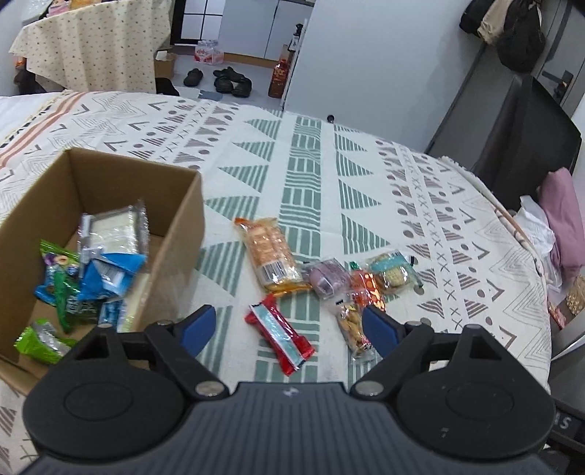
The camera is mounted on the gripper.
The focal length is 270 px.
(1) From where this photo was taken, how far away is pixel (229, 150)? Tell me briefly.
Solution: Along the camera's viewing axis, pixel (229, 150) is 16.0 in out.
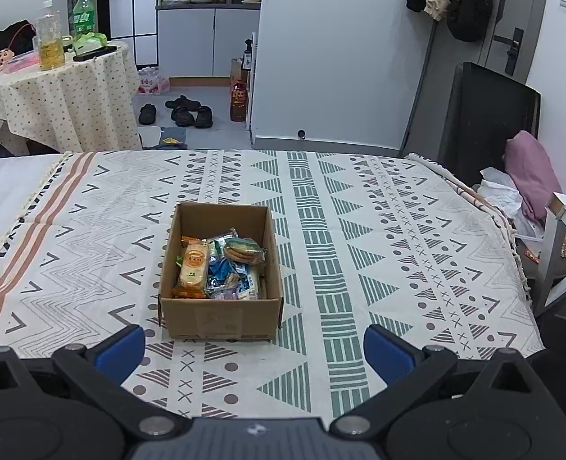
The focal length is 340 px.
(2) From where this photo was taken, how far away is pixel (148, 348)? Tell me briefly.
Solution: Along the camera's viewing axis, pixel (148, 348) is 16.2 in out.
